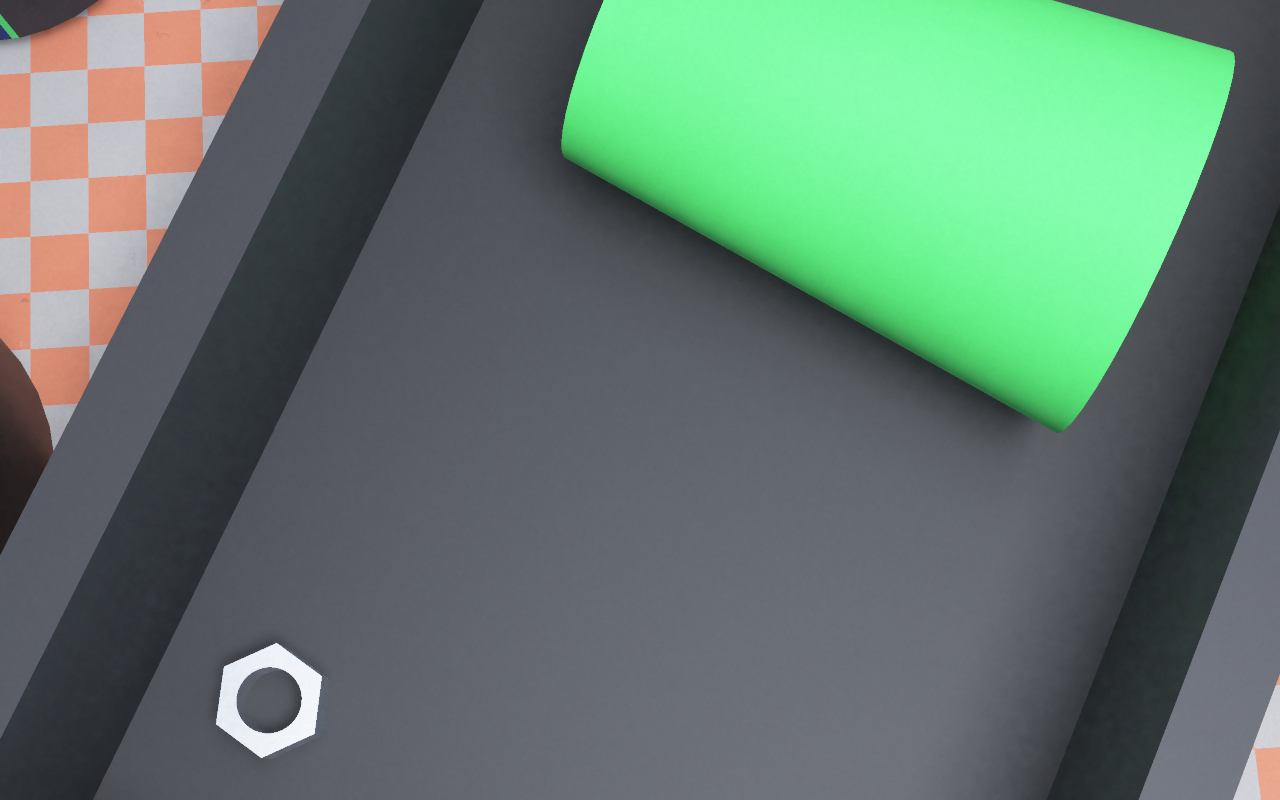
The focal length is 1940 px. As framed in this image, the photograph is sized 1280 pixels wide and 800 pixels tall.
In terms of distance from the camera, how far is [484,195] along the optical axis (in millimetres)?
408

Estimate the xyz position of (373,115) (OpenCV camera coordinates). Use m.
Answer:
(-0.051, -0.055, 0.372)

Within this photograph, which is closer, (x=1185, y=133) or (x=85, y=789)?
(x=1185, y=133)

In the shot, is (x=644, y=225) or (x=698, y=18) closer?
(x=698, y=18)

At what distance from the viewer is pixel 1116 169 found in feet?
1.082

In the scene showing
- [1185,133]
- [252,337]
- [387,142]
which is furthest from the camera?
[387,142]

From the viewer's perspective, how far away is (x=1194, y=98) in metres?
0.335

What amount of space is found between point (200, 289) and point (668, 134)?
8.7cm

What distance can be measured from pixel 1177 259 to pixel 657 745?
148mm

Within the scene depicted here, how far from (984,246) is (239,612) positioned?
166 millimetres

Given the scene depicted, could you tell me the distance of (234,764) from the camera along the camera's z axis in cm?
38.4

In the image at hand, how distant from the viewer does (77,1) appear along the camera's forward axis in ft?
1.340

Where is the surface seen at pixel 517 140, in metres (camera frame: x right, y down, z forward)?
(-0.026, -0.055, 0.410)

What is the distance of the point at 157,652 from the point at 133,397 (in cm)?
7.7

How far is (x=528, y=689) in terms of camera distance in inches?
15.24

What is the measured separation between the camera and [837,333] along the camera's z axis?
1.319ft

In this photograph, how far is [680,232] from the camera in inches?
16.00
